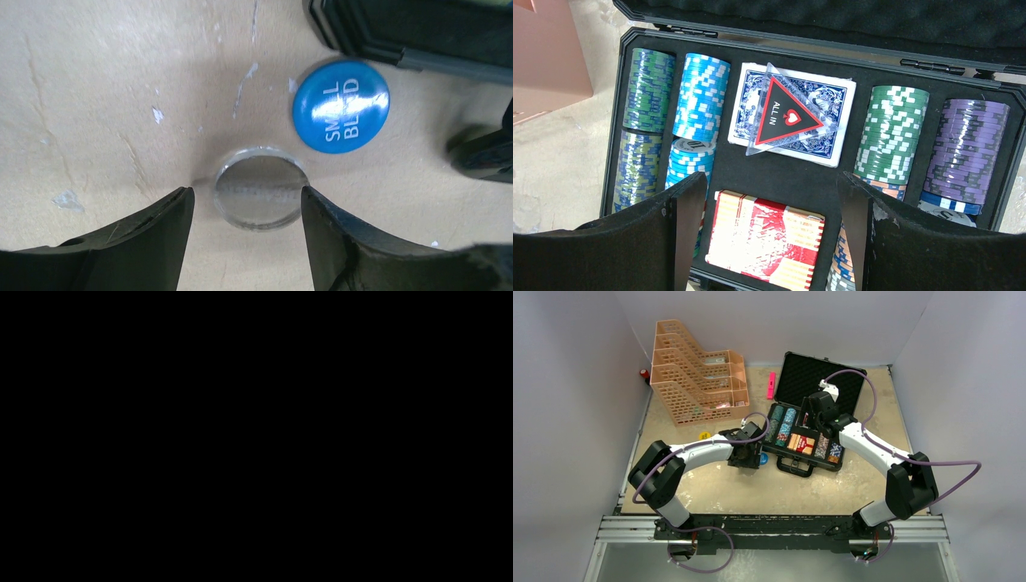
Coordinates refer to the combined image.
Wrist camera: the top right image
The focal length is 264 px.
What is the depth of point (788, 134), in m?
0.195
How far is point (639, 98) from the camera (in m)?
0.220
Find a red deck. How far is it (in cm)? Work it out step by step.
Pixel: (764, 242)
Opposite edges: (711, 228), (817, 254)
Apparent size = sqrt((817 - 711)**2 + (254 - 228)**2) = 109 px
Physical size ~ 8.9 cm
Depth = focal length * physical size / apparent size = 264 * 8.9 / 109 = 21.6 cm
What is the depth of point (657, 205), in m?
0.094
